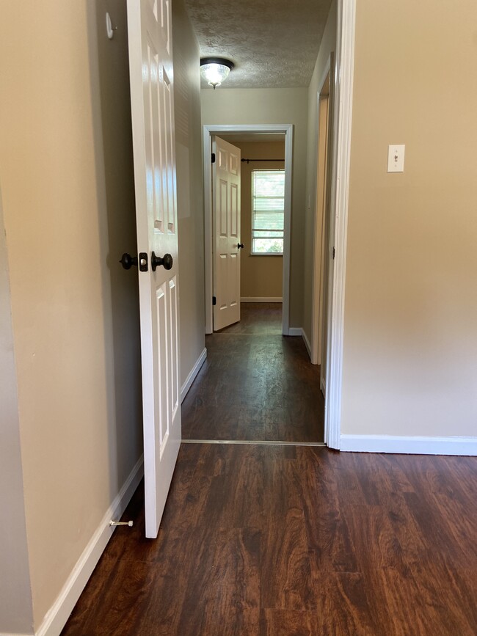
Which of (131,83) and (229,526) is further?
(229,526)

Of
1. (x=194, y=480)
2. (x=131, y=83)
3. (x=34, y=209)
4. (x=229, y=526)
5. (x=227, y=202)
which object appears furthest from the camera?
(x=227, y=202)

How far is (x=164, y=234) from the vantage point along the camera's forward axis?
1732 mm

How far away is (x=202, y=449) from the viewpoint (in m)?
2.24

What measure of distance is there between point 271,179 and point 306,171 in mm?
2295

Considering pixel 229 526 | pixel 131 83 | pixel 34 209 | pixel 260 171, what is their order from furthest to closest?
pixel 260 171
pixel 229 526
pixel 131 83
pixel 34 209

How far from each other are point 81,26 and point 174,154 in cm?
76

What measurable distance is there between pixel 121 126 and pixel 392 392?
1655mm

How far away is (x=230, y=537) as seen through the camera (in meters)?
1.59

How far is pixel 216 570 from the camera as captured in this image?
143 cm

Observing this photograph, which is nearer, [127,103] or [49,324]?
[49,324]

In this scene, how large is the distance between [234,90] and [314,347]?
2.61m

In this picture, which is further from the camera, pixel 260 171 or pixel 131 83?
pixel 260 171

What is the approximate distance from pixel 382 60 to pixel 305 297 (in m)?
2.65

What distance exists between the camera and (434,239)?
2082 millimetres

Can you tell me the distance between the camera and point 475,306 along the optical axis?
2.11 meters

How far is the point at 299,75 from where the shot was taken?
4.05 m

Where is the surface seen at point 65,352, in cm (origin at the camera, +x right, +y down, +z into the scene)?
(-46, 9, 122)

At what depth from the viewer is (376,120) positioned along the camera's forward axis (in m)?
2.02

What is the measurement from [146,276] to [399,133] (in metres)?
1.34

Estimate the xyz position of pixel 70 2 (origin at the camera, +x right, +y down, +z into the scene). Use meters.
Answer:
(-0.45, -0.85, 1.23)

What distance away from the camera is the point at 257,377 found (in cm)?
337

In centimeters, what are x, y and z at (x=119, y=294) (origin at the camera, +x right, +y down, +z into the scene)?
(-43, -8, 166)
